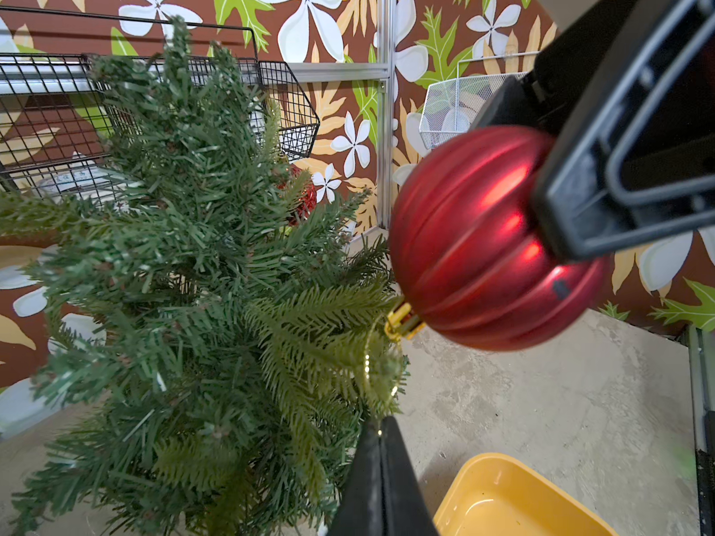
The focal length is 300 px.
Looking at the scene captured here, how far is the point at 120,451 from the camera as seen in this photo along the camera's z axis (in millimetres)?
156

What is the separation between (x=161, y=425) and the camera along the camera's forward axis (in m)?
0.167

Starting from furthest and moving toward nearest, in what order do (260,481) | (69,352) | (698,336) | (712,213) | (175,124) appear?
(698,336) → (260,481) → (175,124) → (69,352) → (712,213)

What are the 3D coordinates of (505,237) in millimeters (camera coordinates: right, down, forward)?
(31, -6, 60)

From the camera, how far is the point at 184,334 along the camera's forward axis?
0.150m

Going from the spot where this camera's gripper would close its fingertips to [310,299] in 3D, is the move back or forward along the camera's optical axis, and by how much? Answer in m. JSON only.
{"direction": "forward", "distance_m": 0.070}

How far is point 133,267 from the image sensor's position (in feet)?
0.376

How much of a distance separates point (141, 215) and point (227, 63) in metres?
0.093

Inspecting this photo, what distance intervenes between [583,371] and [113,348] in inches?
22.96

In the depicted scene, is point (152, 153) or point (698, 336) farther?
point (698, 336)

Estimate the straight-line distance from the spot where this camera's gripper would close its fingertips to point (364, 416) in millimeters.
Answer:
109

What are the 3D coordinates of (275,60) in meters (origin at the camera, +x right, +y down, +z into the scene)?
(-0.139, -0.336, 0.529)

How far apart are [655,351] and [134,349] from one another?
71.0 centimetres

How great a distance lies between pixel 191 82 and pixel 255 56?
45.8 cm

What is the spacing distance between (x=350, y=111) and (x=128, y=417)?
2.336 feet

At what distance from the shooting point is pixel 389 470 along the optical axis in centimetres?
7.1

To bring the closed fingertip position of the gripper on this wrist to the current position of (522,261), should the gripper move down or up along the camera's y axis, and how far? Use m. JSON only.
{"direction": "up", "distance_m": 0.051}

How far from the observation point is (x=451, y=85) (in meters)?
0.636

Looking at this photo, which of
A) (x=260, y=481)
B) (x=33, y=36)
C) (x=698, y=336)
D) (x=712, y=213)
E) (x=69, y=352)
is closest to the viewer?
(x=712, y=213)

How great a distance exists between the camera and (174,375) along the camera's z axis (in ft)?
0.448

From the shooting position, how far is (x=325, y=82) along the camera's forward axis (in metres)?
0.649

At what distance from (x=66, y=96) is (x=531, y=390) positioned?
2.337 ft

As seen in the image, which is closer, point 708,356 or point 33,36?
point 33,36

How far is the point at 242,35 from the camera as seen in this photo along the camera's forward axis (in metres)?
0.501

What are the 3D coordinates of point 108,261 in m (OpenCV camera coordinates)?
(-0.082, -0.002, 0.106)

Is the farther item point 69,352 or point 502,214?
point 69,352

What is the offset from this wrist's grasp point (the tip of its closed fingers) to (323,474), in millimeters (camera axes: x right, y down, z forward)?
(-21, 34, 37)
